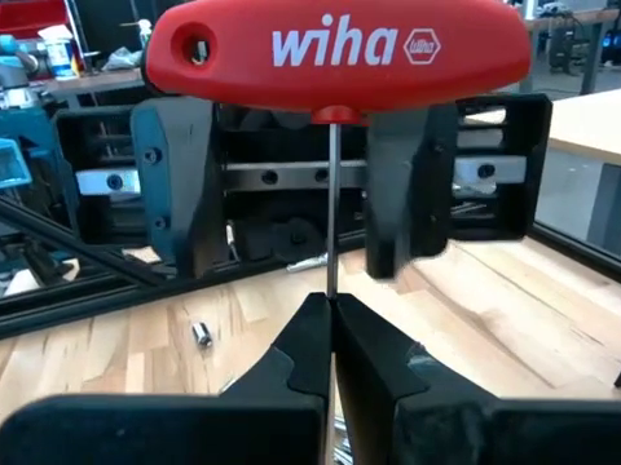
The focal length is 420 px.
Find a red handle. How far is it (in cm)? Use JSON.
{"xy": [337, 58], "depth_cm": 8.6}
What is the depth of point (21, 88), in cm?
201.1
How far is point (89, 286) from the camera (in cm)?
54.7
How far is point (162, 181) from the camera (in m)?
0.15
